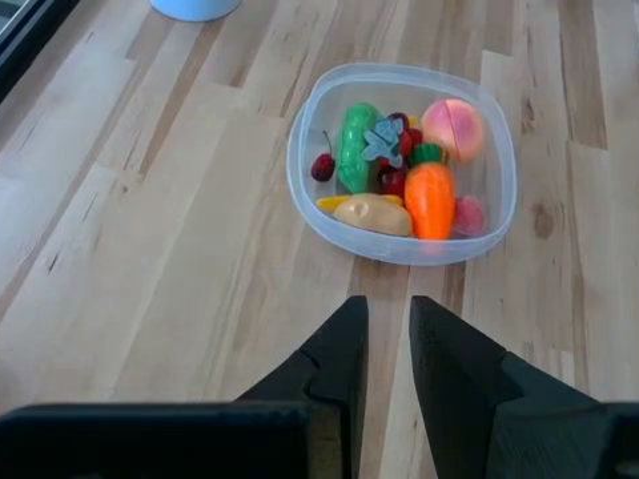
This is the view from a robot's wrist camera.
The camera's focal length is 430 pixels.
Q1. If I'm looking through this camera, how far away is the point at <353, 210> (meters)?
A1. 0.303 m

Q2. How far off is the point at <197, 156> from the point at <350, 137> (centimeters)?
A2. 12.8 cm

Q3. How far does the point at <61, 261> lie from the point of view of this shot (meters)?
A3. 0.320 m

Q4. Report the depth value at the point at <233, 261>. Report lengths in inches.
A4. 12.8 in

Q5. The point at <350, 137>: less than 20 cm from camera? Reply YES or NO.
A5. NO

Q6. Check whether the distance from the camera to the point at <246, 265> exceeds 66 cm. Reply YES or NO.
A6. NO

